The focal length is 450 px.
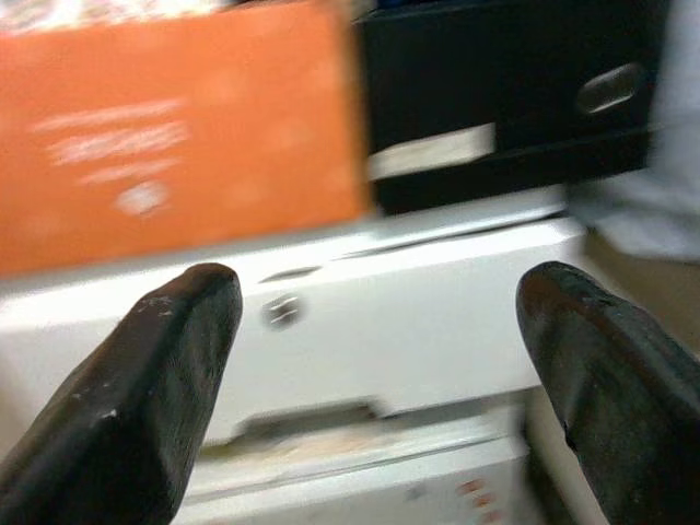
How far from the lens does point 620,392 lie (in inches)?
2.56

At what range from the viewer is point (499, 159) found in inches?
11.68

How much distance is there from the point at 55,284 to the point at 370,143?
236mm

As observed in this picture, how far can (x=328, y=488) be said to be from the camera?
17.32 inches

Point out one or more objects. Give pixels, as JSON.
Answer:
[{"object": "black box", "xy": [514, 98]}]

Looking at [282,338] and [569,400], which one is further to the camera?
[282,338]

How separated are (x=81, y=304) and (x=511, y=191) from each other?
1.019 feet

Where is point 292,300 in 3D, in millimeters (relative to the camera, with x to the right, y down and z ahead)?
(-43, 27, 315)

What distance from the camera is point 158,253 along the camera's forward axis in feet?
0.99

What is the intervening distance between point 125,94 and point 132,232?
0.286 feet

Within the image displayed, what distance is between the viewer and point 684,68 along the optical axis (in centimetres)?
28.2

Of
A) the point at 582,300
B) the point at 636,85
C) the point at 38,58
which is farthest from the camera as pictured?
the point at 636,85

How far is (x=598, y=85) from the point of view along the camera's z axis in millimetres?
279

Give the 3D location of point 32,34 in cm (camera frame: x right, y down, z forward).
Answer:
(-16.5, -11.7, 22.8)

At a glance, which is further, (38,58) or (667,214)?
(667,214)

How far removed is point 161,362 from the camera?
0.201 ft

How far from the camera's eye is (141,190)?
27.6cm

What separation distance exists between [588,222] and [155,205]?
32.7 centimetres
